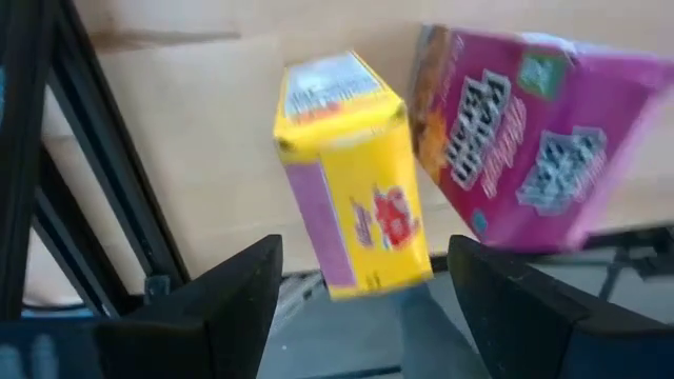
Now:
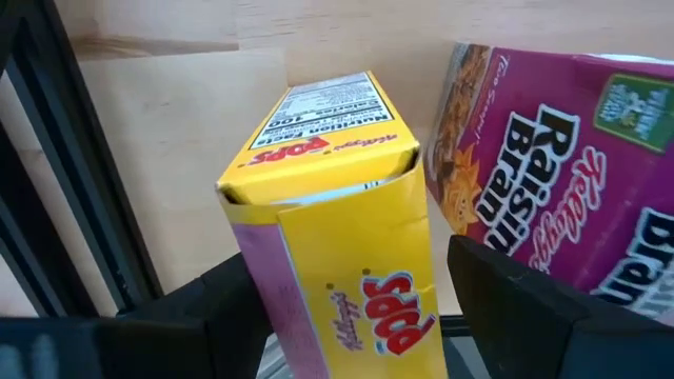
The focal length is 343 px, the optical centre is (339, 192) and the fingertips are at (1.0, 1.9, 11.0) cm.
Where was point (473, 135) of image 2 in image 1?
[440, 98]
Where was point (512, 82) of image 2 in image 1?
[466, 57]
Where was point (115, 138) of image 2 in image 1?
[133, 122]
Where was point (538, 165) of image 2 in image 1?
[485, 116]
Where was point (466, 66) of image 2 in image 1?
[431, 44]
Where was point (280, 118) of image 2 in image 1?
[295, 91]
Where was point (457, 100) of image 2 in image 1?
[426, 73]
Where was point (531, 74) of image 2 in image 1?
[478, 50]
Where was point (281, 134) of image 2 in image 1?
[302, 102]
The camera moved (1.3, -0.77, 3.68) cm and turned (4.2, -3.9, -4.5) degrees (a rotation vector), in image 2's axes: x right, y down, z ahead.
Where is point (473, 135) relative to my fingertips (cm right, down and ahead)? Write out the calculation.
Match in image 1: (440, 98)
Lens distortion: small
Without the rotation = (440, 98) rotated by (-4.2, 3.9, 4.5) degrees = (470, 132)
Disparity in x = 470 - 473 = -3 px, too small to triangulate
Estimated depth ≈ 13.6 cm
Right of the camera = (x - centre x) × depth / focal length = (473 - 339) × 13.6 / 343 = 5.3 cm
Down from the camera = (y - centre y) × depth / focal length = (135 - 192) × 13.6 / 343 = -2.3 cm
From the fingertips = (right, down, depth) - fingertips = (5.3, -2.3, 13.6) - (1.0, 1.9, 11.0) = (4.3, -4.2, 2.6) cm
Between the fingers? no
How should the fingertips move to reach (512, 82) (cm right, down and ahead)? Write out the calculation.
Match in image 1: (466, 57)
Lens distortion: small
Without the rotation = (466, 57) rotated by (-4.2, 3.9, 4.5) degrees = (499, 93)
Disparity in x = 499 - 512 = -13 px
Pixels from centre = 499 - 339 = 160 px
Depth = (focal length × move right - pixels from centre × move ahead) / disparity = (343 × 1.3 - 160 × 3.68) / (-13) = (445.9 - 588.8) / (-13) = -142.9 / (-13) = 11.0 cm
Right of the camera = (x - centre x) × depth / focal length = (512 - 339) × 11.0 / 343 = 5.5 cm
Down from the camera = (y - centre y) × depth / focal length = (82 - 192) × 11.0 / 343 = -3.5 cm
From the fingertips = (right, down, depth) - fingertips = (5.5, -3.5, 11.0) - (1.0, 1.9, 11.0) = (4.5, -5.4, 0.0) cm
Between the fingers? no
